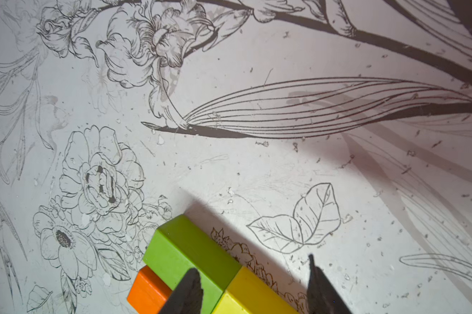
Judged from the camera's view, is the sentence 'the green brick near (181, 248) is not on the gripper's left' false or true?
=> False.
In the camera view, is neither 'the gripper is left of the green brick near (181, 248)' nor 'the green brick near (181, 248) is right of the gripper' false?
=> No.
